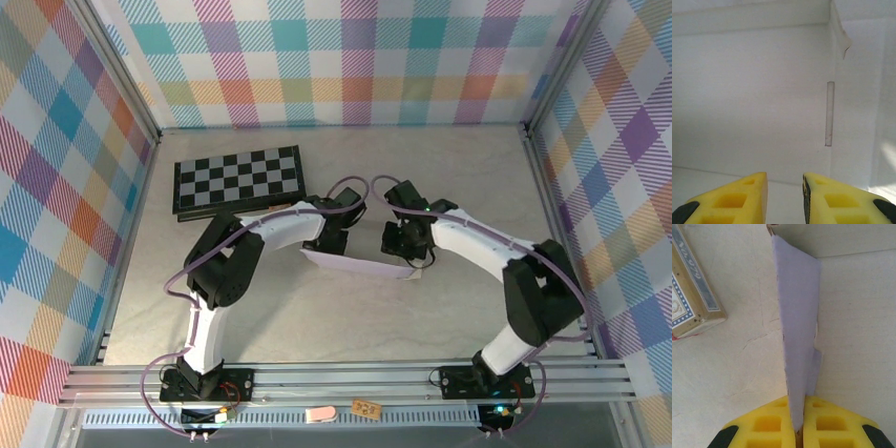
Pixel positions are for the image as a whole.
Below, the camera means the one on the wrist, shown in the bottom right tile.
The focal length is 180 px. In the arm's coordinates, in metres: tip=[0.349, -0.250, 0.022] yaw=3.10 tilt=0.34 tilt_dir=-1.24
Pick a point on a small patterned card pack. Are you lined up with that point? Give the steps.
Small patterned card pack: at (677, 303)
Spot straight below the gripper: (800, 402)
Error right in the picture ≈ -0.049 m
Error up in the picture ≈ 0.052 m
Picture right, in the arm's axes = (cos(yaw), sin(yaw)) = (cos(3.10), sin(3.10)) = (-0.999, 0.042)
Picture up, in the arm's axes = (-sin(yaw), cos(yaw)) = (-0.042, -0.999)
Move = error right × picture right + error up × picture up = -0.049 × (-0.999, 0.042) + 0.052 × (-0.042, -0.999) = (0.047, -0.054) m
Goal = tip + move = (0.349, -0.250) + (0.047, -0.054) = (0.396, -0.304) m
Distance to move = √(0.047² + (-0.054)²) = 0.072 m
Lined up (within 0.02 m)? 0.072 ≥ 0.02, so no
